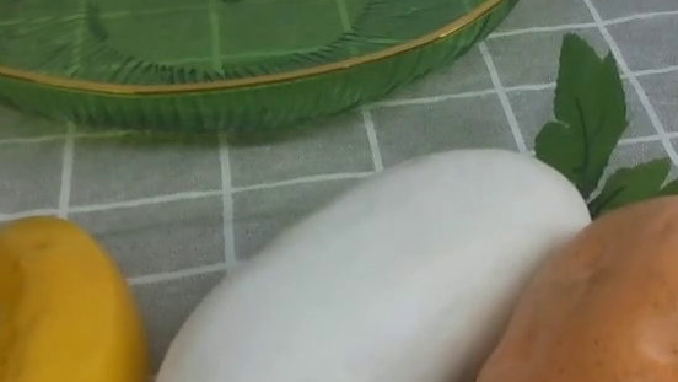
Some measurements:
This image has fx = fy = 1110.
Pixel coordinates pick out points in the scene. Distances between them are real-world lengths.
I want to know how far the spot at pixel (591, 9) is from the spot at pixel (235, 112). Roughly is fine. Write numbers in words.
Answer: Six inches.
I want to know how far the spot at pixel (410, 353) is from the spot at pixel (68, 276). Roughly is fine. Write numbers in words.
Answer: Three inches.
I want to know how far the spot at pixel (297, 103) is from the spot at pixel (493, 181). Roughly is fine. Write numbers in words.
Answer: Four inches.
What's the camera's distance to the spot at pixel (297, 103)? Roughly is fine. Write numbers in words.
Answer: Fourteen inches.
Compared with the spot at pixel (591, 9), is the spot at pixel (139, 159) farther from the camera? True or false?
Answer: False.
